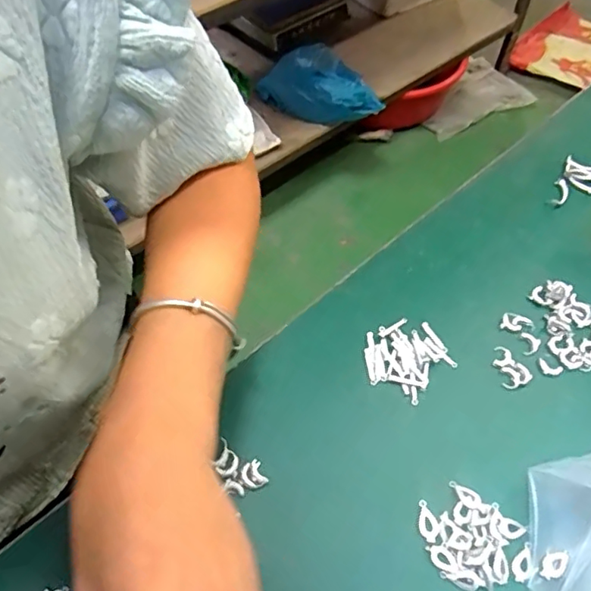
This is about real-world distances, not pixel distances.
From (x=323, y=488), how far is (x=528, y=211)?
274 millimetres

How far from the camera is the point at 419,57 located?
1337 millimetres

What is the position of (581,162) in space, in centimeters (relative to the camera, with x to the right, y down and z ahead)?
(23.8, -11.1, 46.7)

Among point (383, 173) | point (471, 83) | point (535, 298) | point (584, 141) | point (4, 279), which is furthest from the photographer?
point (471, 83)

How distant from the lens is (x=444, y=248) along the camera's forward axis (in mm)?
422

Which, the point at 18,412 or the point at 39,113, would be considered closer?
the point at 39,113

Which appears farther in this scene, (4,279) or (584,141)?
(584,141)

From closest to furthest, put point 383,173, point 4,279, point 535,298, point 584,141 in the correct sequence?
point 4,279
point 535,298
point 584,141
point 383,173

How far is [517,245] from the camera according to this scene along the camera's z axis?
1.383 feet

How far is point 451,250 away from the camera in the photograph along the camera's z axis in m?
0.422

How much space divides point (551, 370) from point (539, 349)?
0.59 inches

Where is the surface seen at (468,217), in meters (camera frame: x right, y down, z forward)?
(0.137, -0.062, 0.441)

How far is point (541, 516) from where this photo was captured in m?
0.306

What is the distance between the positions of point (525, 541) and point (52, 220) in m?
0.285

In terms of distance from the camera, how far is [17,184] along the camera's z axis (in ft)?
0.679

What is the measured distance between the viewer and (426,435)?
33.4 centimetres

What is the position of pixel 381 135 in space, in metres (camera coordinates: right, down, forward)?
(0.235, -0.440, 1.509)

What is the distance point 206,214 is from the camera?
0.315 meters

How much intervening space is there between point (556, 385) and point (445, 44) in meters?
1.280

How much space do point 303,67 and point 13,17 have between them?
1152 millimetres

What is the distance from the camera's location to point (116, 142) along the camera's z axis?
0.821 feet

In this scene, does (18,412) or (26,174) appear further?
(18,412)

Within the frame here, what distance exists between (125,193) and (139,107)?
7.3 centimetres
